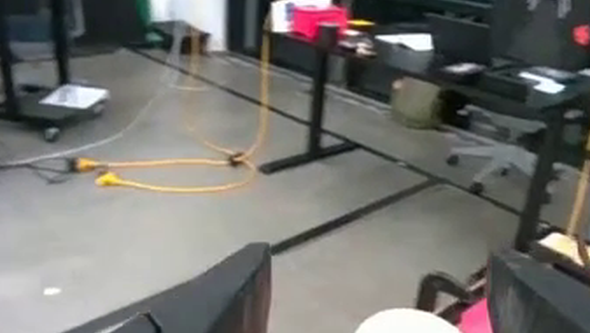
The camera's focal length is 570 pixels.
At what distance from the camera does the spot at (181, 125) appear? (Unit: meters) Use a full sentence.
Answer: The estimated depth of the spot at (181, 125) from the camera is 3.862 meters.
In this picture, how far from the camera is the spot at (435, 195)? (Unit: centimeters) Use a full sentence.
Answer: Relative to the camera, the spot at (435, 195) sits at a depth of 313.5 centimeters.
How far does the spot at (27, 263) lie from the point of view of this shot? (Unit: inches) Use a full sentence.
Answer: From the viewpoint of this photo, the spot at (27, 263) is 89.9 inches away.
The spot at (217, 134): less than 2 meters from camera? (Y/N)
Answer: N
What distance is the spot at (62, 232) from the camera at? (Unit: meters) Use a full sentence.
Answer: From where the picture was taken, the spot at (62, 232) is about 2.520 meters away.
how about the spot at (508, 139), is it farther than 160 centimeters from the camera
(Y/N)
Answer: Y
